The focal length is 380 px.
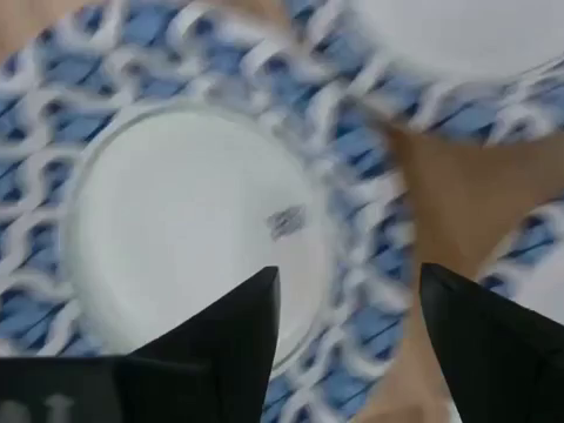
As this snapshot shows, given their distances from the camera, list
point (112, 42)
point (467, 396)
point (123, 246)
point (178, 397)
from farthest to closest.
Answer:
point (123, 246) > point (112, 42) > point (467, 396) > point (178, 397)

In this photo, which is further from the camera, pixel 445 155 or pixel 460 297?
pixel 445 155

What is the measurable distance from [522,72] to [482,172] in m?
0.04

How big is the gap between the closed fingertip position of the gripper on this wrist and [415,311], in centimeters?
9.2

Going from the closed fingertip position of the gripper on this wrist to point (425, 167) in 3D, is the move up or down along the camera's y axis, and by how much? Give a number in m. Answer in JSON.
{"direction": "up", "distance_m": 0.041}

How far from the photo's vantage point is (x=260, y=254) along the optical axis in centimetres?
17.8

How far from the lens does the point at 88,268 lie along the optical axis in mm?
198

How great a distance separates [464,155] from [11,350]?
0.23 meters

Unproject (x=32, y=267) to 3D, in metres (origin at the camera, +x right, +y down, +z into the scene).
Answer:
(-0.120, 0.027, 0.192)

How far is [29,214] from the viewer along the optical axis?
0.19m

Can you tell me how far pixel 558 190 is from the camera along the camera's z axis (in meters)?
0.16

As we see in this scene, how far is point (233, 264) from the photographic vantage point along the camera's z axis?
184mm

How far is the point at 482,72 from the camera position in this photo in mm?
162

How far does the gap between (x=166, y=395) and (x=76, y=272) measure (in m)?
0.18

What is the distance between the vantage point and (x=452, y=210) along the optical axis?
17.5 centimetres

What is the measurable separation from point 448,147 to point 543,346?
0.13 m

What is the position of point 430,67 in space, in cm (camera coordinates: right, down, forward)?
(6.7, -6.5, 16.6)

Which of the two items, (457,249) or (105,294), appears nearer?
(457,249)

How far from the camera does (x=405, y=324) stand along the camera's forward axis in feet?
0.60

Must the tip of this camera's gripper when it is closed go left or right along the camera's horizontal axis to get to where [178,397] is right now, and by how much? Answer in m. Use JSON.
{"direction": "left", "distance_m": 0.032}

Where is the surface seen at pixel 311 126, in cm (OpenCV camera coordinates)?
(1.3, -3.5, 15.5)

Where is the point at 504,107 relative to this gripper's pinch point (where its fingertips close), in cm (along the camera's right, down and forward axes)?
(6.4, -5.9, 2.8)

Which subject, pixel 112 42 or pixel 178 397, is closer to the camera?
pixel 178 397

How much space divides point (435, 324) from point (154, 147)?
0.492 ft

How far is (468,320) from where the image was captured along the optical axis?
0.07 meters

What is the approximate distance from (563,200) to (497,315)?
9.0cm

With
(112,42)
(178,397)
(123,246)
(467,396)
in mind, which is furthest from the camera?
(123,246)
